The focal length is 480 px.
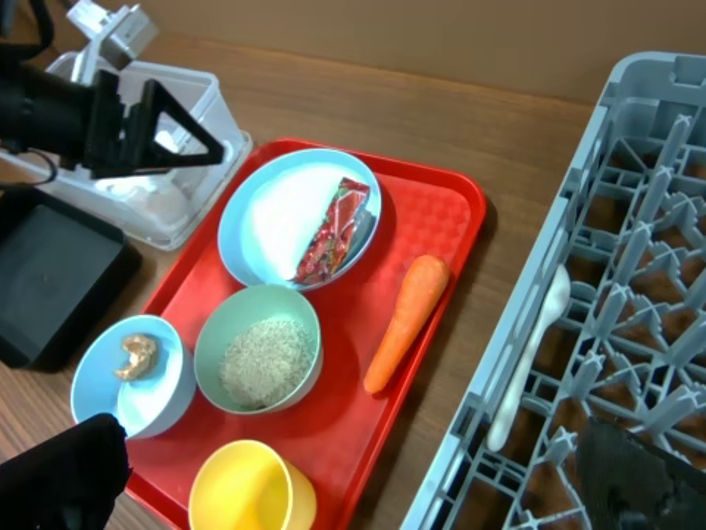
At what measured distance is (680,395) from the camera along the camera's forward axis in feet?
0.917

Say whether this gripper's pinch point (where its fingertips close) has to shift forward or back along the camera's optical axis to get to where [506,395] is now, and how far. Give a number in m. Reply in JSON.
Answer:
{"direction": "forward", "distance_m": 0.259}

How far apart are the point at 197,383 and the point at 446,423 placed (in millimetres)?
215

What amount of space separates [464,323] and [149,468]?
1.032 feet

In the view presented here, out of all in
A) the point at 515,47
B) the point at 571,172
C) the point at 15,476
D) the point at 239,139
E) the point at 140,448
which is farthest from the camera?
the point at 239,139

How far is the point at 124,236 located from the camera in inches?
21.52

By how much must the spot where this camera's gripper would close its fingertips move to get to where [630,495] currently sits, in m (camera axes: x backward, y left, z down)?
(0.017, -0.046, 0.003)

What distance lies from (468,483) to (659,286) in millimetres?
221

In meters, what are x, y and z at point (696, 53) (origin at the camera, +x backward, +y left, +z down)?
(-0.410, -0.296, -0.182)

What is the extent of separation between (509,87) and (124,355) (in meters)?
0.506

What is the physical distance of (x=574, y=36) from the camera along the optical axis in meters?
0.452

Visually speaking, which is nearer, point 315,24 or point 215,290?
point 215,290

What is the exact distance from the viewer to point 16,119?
321 mm

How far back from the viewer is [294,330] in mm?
449

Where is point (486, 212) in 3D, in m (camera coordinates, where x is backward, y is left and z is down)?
(-0.475, -0.132, -0.052)

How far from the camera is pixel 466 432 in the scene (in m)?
0.305

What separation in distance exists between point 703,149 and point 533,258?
0.232m

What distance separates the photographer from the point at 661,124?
42.8 centimetres

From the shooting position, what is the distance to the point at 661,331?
1.210 feet

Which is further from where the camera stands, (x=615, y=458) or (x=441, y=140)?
(x=441, y=140)

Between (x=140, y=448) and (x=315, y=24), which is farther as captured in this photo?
(x=315, y=24)

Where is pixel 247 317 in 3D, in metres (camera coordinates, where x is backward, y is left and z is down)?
(-0.460, 0.102, 0.050)

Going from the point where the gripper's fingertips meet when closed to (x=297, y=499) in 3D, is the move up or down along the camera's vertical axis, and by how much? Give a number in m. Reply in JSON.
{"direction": "down", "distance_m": 0.128}

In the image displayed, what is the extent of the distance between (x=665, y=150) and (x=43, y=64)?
97.6 cm

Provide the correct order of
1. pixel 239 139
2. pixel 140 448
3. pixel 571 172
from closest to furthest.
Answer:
pixel 571 172 < pixel 140 448 < pixel 239 139

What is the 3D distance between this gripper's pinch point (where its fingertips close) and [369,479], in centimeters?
31.6

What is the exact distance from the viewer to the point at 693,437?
33.2 centimetres
